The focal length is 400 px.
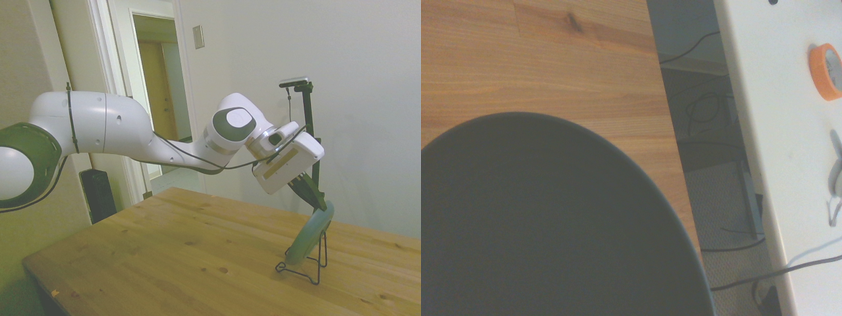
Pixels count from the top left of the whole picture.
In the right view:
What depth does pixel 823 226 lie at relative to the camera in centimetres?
63.6

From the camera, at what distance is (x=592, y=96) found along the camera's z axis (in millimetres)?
399

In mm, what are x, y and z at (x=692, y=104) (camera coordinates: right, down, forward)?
(281, -262, 1782)

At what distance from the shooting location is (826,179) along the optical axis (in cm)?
68.2

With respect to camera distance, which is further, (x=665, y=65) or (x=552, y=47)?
(x=665, y=65)

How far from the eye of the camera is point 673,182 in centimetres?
45.4

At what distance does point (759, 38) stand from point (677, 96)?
110.1 cm

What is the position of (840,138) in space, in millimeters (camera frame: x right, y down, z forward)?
(398, -44, 757)

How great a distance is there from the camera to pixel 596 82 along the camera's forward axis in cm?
40.6

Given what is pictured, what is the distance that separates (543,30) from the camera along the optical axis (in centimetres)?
37.7

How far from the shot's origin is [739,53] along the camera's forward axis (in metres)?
0.58

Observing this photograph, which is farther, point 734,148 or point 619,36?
point 734,148

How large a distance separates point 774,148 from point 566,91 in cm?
34.5

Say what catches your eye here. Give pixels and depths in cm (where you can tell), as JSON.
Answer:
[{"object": "plate", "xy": [539, 223]}, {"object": "orange tape roll", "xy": [826, 68], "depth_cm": 71.7}]

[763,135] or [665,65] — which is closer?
[763,135]

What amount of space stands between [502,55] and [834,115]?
0.65 metres

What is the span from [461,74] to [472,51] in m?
0.02

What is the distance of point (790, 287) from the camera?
53.8 cm
